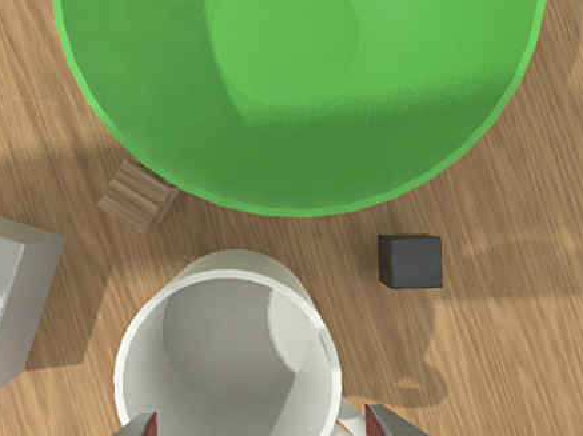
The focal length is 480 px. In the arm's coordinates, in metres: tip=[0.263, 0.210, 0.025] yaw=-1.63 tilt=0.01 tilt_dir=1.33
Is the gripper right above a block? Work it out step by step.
Block: at (410, 260)
Spot straight below the gripper: (259, 319)
Error right in the picture ≈ 0.072 m
Error up in the picture ≈ 0.030 m
Picture right, in the arm's axes = (cos(yaw), sin(yaw)) = (cos(-1.63), sin(-1.63)) = (-0.059, -0.998)
Picture up, in the arm's axes = (-sin(yaw), cos(yaw)) = (0.998, -0.059)
Move = error right * picture right + error up * picture up = 0.072 * (-0.059, -0.998) + 0.030 * (0.998, -0.059) = (0.026, -0.074) m
Target = tip + move = (0.263, 0.210) + (0.026, -0.074) = (0.289, 0.136) m
Distance to move = sqrt(0.026^2 + (-0.074)^2) = 0.078 m
Lined up (within 0.02 m)? 0.078 >= 0.02, so no
